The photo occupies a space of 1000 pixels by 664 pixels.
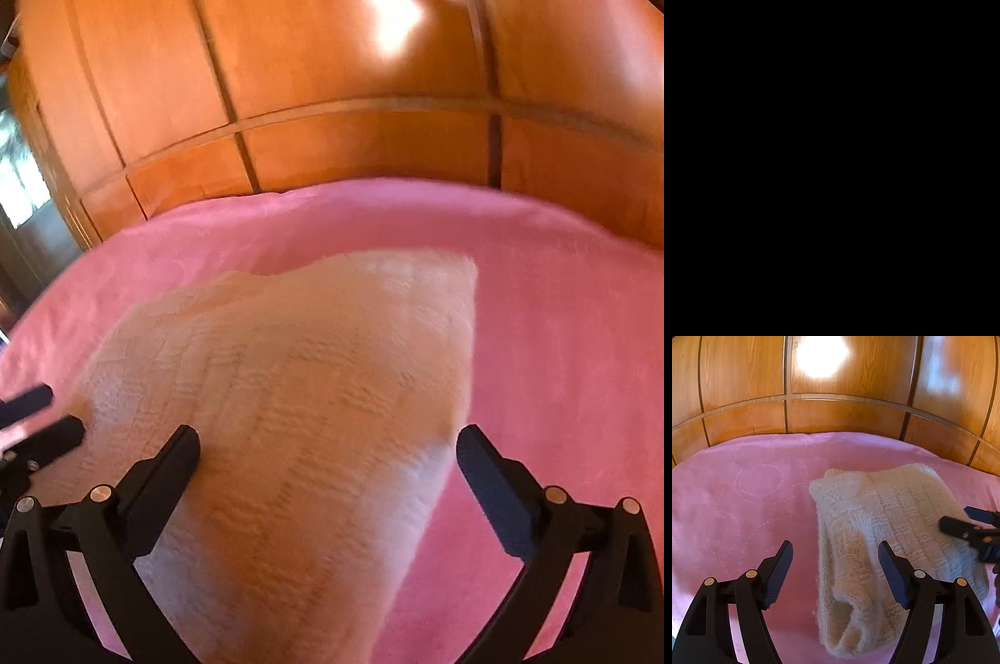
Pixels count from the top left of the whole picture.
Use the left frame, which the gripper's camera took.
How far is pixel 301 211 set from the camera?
1.253 ft

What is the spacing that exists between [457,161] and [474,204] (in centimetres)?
8.4

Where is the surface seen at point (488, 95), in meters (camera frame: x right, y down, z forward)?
(0.188, -0.285, 0.263)

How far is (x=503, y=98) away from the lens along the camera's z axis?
25.8 centimetres

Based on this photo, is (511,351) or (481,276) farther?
(481,276)

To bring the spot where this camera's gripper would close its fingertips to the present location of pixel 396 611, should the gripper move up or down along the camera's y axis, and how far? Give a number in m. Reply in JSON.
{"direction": "down", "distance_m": 0.094}

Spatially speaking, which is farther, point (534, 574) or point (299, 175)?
point (299, 175)

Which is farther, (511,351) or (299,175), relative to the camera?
(299,175)

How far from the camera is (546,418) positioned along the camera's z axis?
0.499 ft

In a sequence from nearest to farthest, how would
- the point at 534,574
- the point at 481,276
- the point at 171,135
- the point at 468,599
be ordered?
1. the point at 534,574
2. the point at 468,599
3. the point at 481,276
4. the point at 171,135

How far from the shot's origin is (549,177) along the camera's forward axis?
30.1 cm

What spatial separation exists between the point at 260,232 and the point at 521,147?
1.153ft

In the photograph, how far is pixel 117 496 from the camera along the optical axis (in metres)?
0.060

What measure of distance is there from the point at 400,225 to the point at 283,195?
0.196m

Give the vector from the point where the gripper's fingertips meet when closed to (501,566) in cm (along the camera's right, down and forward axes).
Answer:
(8.6, 7.3, -2.1)

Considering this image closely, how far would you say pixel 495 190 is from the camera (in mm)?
333

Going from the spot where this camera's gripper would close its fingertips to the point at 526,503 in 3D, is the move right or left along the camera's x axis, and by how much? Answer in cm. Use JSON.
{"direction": "right", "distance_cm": 5.2}

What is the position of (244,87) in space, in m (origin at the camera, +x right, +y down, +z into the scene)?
(-0.132, -0.378, 0.364)

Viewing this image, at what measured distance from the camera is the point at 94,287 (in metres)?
0.418

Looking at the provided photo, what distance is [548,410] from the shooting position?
0.509 ft

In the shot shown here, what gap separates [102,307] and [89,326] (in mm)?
34

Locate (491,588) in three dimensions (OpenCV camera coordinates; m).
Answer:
(0.079, 0.123, 0.101)

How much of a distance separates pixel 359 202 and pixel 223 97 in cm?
30.4

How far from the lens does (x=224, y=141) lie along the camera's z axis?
458mm

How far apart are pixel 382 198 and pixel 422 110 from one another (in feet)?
0.451

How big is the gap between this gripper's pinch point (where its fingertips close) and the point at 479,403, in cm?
9.9

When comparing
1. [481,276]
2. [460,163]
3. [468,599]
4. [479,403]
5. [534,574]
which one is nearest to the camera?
[534,574]
